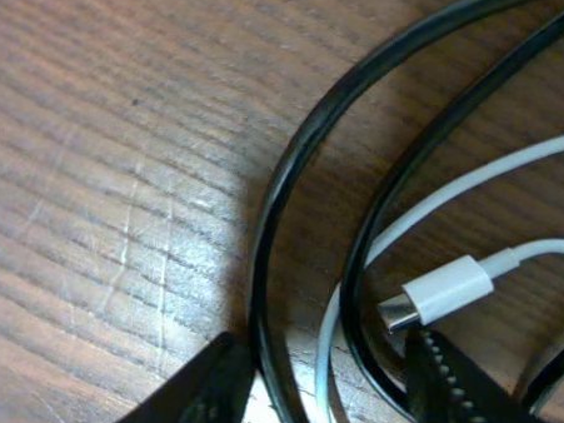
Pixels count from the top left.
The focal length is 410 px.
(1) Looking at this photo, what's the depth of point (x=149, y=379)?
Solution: approximately 4.1 in
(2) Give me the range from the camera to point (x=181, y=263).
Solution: approximately 3.8 in
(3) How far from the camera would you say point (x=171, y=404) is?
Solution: approximately 2.5 in
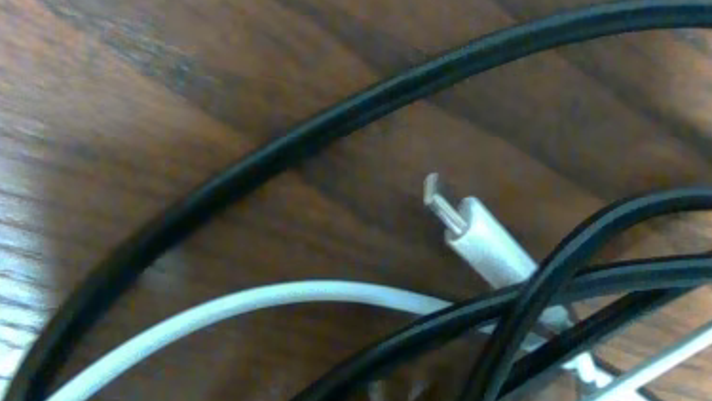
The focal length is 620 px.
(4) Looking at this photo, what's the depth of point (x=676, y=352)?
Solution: approximately 4.1 in
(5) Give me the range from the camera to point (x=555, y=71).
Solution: approximately 3.7 in
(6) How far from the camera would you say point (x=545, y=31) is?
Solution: approximately 3.6 in
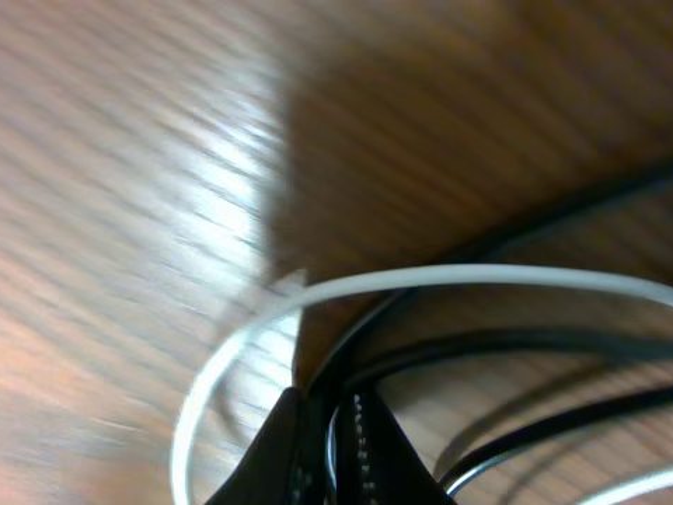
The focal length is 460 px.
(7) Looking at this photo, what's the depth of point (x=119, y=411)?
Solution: approximately 4.2 in
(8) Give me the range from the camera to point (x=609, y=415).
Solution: approximately 3.6 in
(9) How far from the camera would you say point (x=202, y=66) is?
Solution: approximately 2.8 in
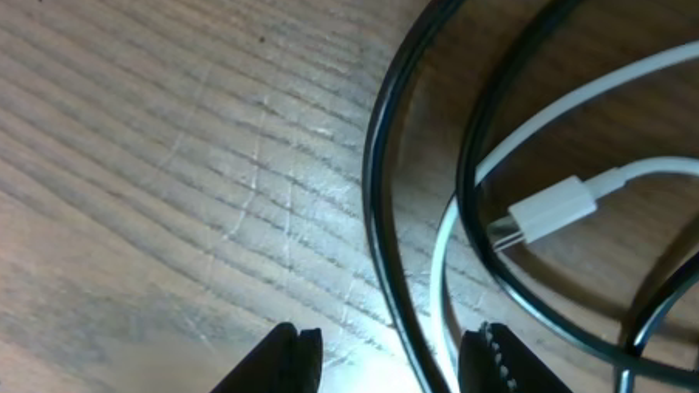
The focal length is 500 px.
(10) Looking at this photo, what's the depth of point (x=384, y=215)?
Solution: approximately 4.8 in
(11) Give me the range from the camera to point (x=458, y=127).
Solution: approximately 4.4 in
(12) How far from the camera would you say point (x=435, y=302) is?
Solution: approximately 5.0 in
